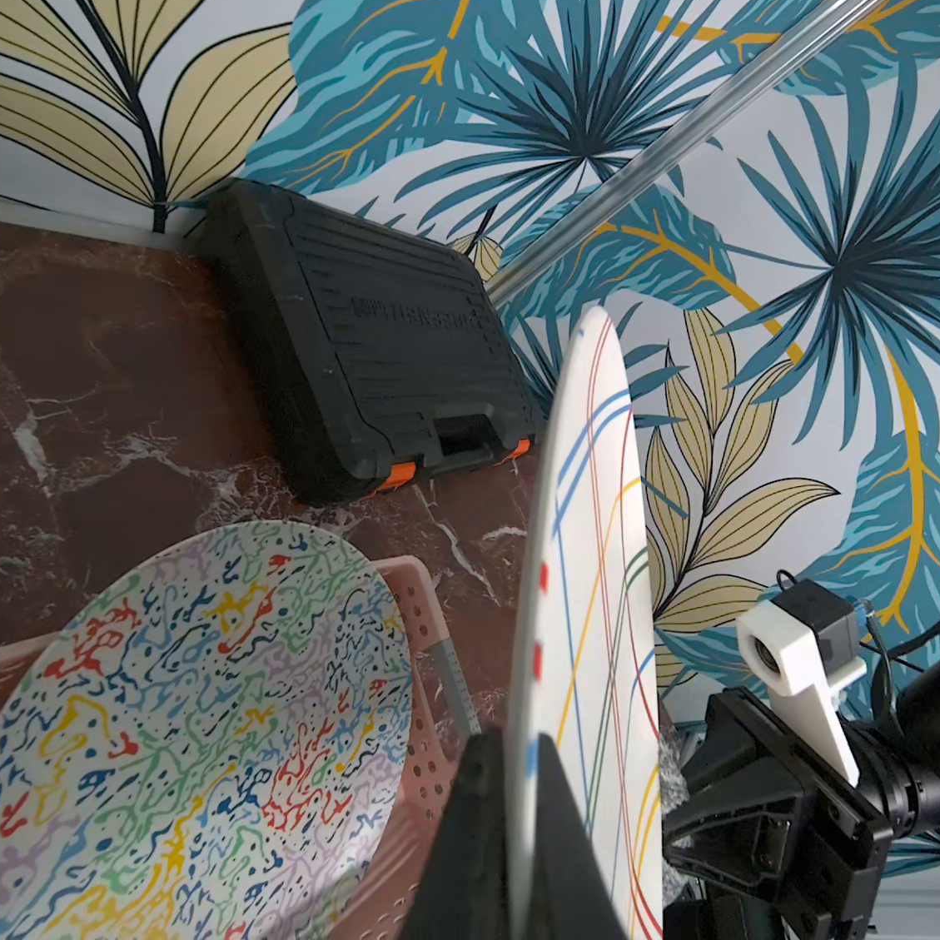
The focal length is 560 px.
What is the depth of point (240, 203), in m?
0.479
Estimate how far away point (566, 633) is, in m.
0.109
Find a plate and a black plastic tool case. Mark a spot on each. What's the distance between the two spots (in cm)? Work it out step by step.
Plate: pixel (177, 796), depth ≈ 28.5 cm
Black plastic tool case: pixel (366, 324), depth ≈ 53.0 cm
Offset in the image plane ≈ 27.4 cm
Depth offset = 53.0 - 28.5 = 24.5 cm
Distance = sqrt(offset in the image plane^2 + depth offset^2) = sqrt(27.4^2 + 24.5^2) = 36.8 cm
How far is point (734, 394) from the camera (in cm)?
78.6
